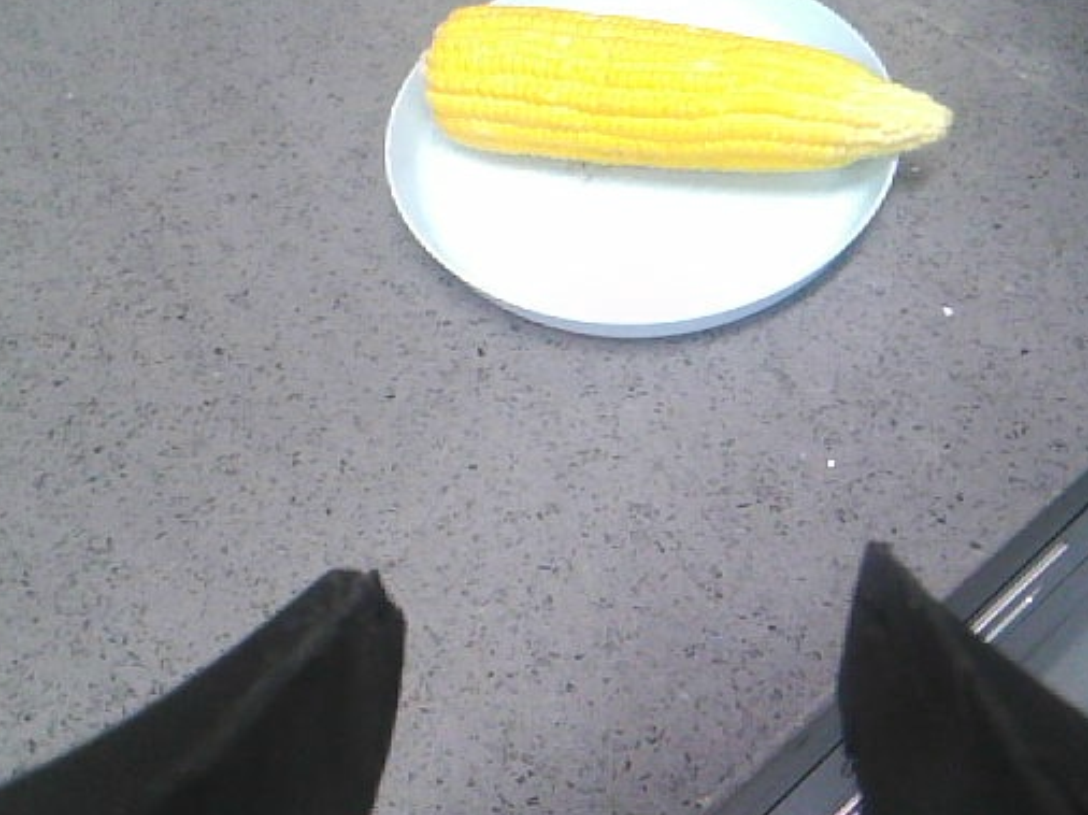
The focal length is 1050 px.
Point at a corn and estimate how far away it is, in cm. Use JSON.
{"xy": [525, 78], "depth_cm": 36.0}
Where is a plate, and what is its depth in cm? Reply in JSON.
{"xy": [598, 250], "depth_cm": 36.8}
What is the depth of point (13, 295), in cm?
38.0
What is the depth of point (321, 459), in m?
0.334
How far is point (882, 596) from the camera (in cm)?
11.2
